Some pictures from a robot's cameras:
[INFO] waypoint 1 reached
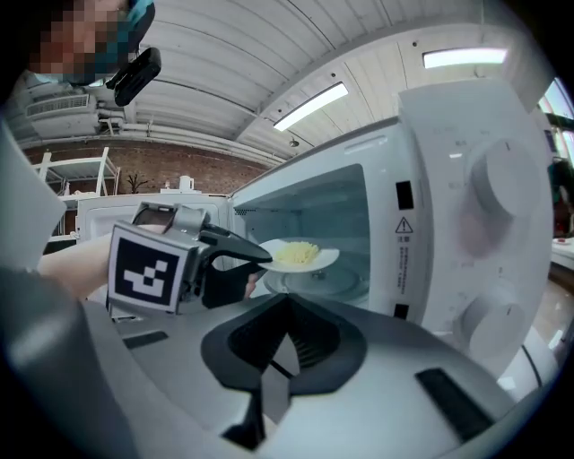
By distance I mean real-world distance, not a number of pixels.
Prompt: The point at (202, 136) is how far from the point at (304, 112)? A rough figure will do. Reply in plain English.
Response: Straight line: 154 cm.

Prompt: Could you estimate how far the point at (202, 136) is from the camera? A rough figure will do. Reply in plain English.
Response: Around 165 cm.

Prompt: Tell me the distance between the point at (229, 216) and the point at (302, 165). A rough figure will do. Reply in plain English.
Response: My estimate is 21 cm.

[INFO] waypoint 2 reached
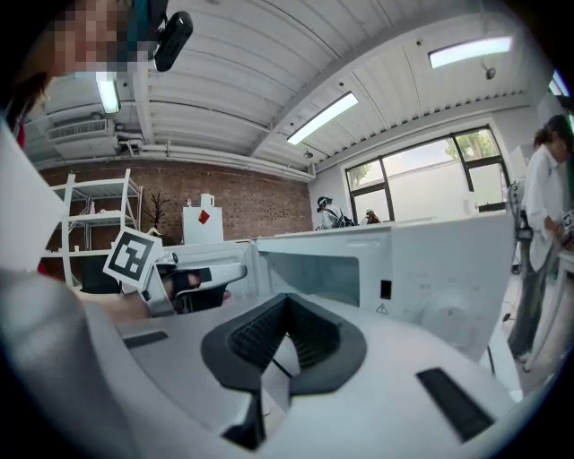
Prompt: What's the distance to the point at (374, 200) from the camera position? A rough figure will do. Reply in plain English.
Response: Looks like 252 cm.

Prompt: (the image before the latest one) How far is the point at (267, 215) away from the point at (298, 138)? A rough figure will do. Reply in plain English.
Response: It comes to 283 cm.

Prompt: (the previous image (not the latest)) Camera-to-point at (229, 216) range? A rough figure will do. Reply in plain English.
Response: Close to 28 cm.

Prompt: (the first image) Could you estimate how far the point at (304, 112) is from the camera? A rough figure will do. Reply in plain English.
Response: 142 cm or so.

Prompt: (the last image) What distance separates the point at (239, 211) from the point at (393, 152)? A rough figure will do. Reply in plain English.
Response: Best guess: 327 cm.

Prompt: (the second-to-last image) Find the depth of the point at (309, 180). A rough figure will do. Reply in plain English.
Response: 13 cm, roughly.

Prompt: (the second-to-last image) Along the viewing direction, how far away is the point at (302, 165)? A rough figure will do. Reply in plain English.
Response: Close to 14 cm.

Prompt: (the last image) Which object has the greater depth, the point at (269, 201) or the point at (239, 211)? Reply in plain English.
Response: The point at (269, 201) sits farther back.

